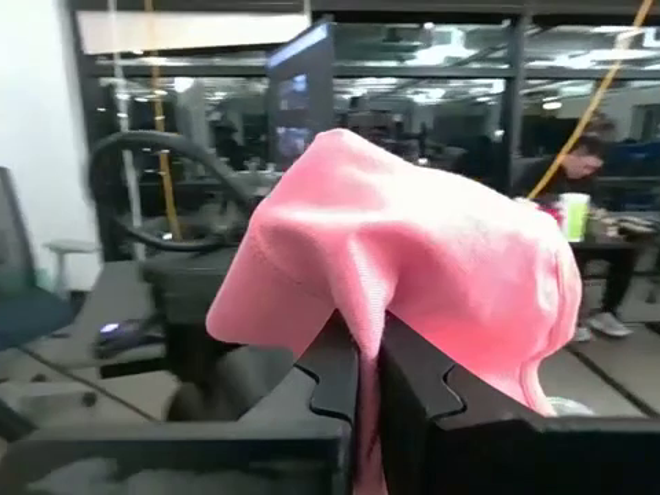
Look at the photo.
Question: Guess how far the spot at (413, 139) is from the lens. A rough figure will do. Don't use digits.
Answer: Three hundred fifty centimetres.

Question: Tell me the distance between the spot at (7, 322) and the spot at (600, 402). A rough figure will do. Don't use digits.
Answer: Two hundred sixty-nine centimetres.

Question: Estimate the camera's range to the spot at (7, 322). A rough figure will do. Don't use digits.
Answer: One hundred seventy-eight centimetres.

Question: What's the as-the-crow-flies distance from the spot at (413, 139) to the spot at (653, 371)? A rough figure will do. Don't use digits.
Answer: Two hundred seventeen centimetres.

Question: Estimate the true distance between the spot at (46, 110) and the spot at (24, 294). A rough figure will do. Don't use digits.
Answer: One hundred sixty-two centimetres.

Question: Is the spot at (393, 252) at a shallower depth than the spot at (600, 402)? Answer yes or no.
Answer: Yes.

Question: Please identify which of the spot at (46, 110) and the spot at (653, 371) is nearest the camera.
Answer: The spot at (653, 371).

